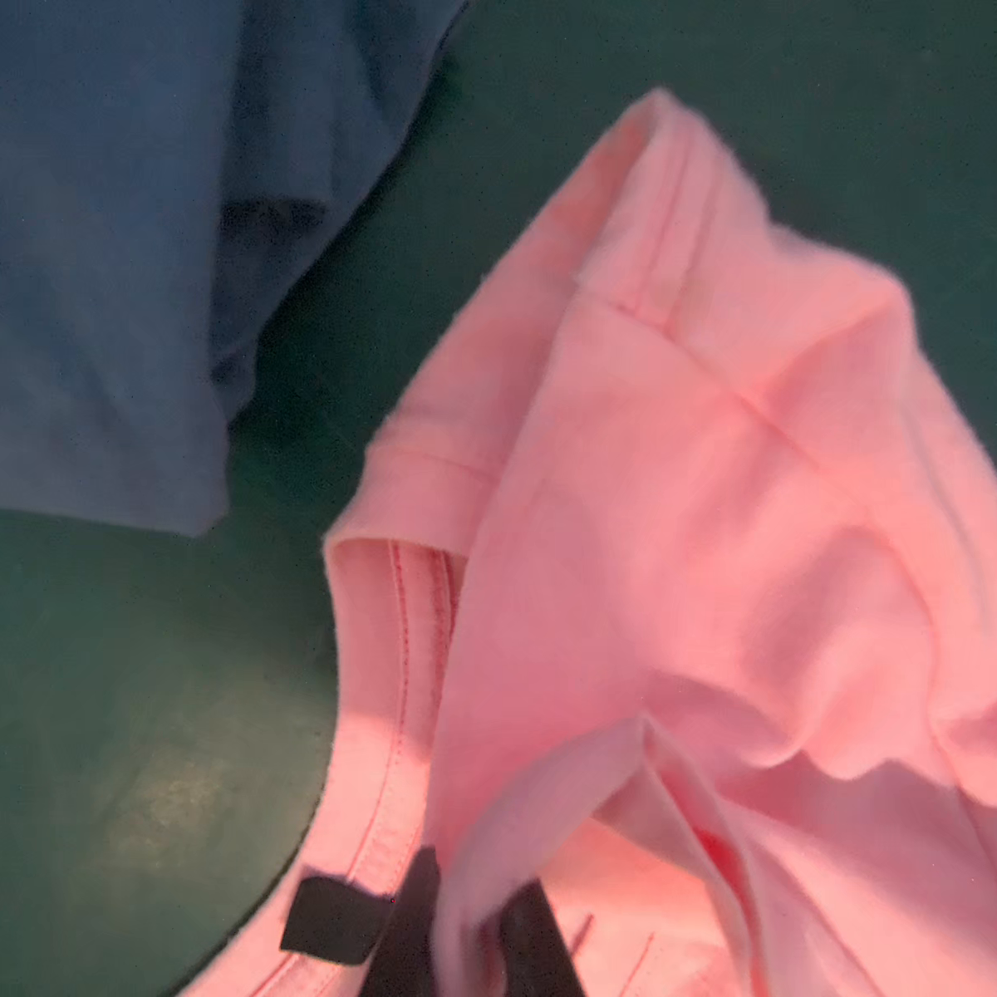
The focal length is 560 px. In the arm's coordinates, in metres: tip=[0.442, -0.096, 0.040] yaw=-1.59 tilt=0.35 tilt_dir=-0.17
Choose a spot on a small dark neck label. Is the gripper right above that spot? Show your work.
Small dark neck label: at (328, 919)
Where the gripper would land: (465, 830)
Offset right in the image ≈ -0.029 m
Offset up in the image ≈ -0.038 m
Image right, in the arm's axes = (cos(yaw), sin(yaw)) = (cos(-1.59), sin(-1.59)) = (-0.019, -1.000)
Image up, in the arm's axes = (-sin(yaw), cos(yaw)) = (1.000, -0.019)
Move = offset right * image right + offset up * image up = -0.029 * (-0.019, -1.000) + (-0.038) * (1.000, -0.019) = (-0.037, 0.030) m
New position = tip + move = (0.442, -0.096) + (-0.037, 0.030) = (0.405, -0.066) m
Length of the move = sqrt((-0.037)^2 + 0.030^2) = 0.048 m
Lined up (within 0.02 m)? 0.048 >= 0.02, so no
